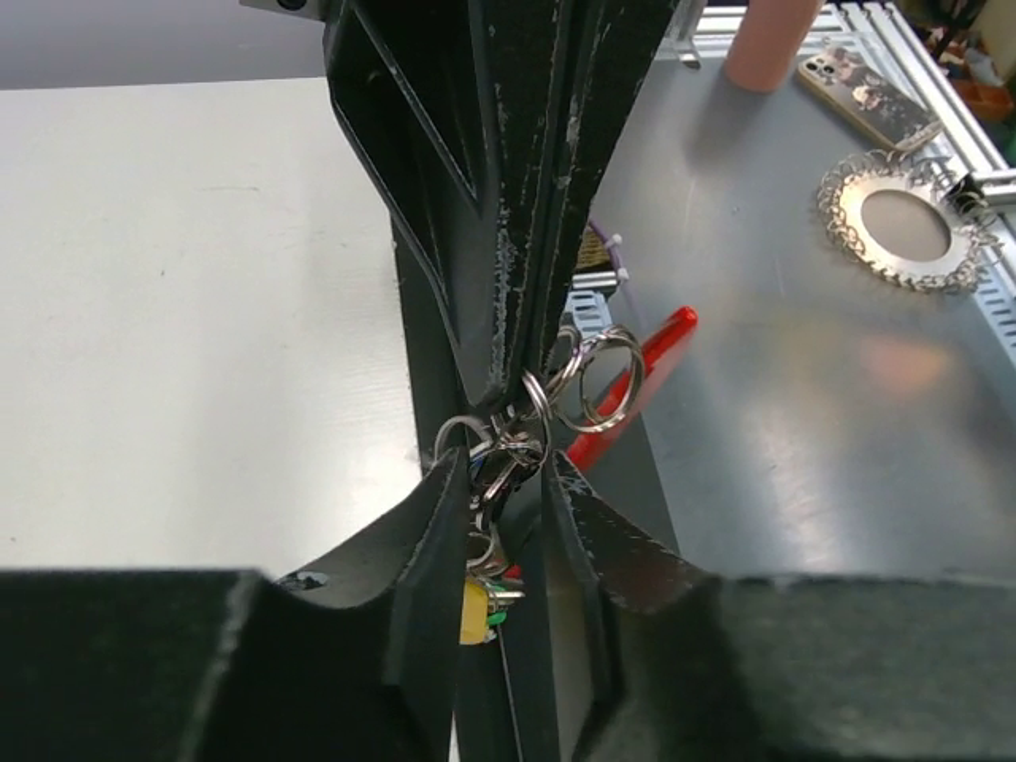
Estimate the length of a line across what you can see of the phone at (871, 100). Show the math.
True span ≈ 14.7 cm
Edges: (814, 55), (924, 143)
Apparent span = √((924 - 814)² + (143 - 55)²) = 141 px
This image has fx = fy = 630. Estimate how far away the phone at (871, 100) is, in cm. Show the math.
Depth = focal length × true span / apparent span = 630 × 14.7 / 141 = 65.7 cm
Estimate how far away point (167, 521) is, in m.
0.400
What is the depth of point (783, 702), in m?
0.030
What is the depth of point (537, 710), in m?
0.371
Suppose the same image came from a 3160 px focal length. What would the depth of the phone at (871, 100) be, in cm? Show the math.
Depth = focal length × true span / apparent span = 3160 × 14.7 / 141 = 329.4 cm
